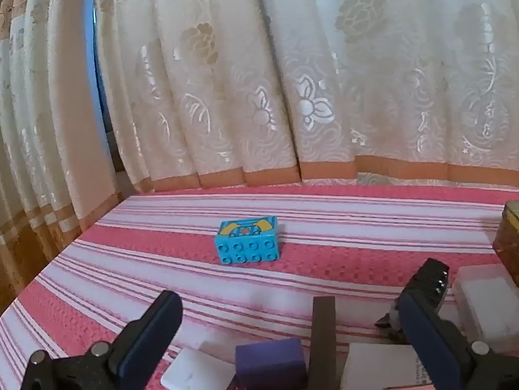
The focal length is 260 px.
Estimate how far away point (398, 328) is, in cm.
14.8
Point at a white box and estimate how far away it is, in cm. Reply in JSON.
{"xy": [199, 377], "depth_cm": 13.5}
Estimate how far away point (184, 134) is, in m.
0.421
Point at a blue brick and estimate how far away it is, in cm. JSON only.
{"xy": [241, 241], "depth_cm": 25.9}
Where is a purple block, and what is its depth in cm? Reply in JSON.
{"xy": [267, 368], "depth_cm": 12.7}
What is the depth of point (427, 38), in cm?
25.4
